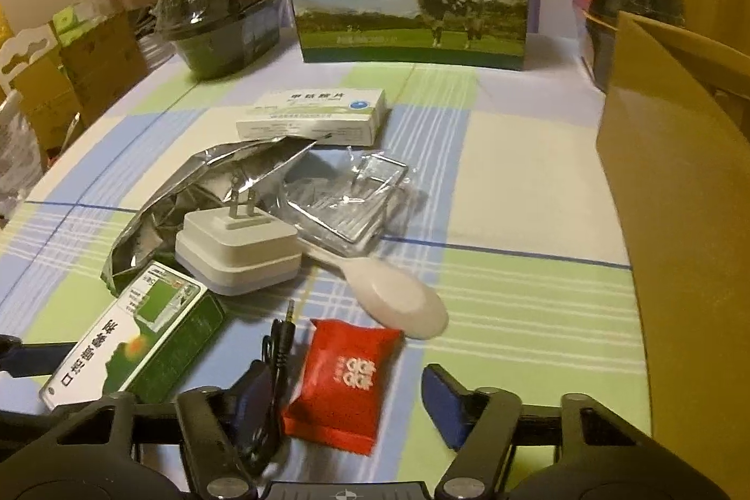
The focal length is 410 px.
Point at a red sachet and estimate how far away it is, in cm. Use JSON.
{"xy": [344, 382], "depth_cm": 17.9}
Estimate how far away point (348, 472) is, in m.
0.17
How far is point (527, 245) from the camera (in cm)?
23.6
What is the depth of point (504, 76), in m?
0.38
